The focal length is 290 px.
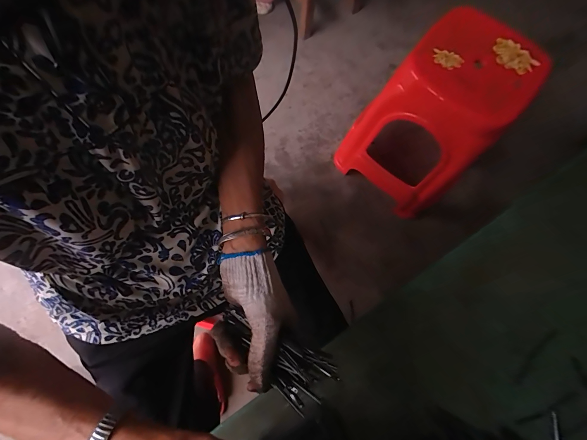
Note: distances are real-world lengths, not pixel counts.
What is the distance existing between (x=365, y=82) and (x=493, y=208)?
0.725 metres

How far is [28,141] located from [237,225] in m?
0.181

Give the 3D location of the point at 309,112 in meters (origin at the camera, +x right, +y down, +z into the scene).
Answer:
(0.059, -0.431, 1.194)

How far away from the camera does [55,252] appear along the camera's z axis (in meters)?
0.258

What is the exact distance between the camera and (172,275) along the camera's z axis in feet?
1.140

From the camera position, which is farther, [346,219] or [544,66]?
[346,219]

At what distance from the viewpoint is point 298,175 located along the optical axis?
1.116m

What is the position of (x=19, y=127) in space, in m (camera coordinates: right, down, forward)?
(-0.157, -0.053, 0.159)

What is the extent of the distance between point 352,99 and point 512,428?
3.611 feet

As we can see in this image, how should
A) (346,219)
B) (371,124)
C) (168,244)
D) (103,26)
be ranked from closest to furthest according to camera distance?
(103,26), (168,244), (371,124), (346,219)

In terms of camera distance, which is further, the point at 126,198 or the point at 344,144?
the point at 344,144

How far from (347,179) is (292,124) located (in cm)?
30.4

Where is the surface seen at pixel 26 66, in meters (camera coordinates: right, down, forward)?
(-0.132, -0.076, 0.139)

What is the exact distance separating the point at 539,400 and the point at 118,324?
22.80 inches

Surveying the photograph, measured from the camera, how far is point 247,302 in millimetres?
277

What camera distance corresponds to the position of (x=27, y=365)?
27.5cm

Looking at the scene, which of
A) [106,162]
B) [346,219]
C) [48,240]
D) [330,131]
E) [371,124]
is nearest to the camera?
[106,162]

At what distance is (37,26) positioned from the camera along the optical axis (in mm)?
133

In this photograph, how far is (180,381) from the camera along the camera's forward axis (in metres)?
0.466

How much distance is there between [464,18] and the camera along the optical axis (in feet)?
2.474

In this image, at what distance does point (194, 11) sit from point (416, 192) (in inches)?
32.44

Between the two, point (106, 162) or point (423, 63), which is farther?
point (423, 63)

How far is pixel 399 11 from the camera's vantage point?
1.292 m
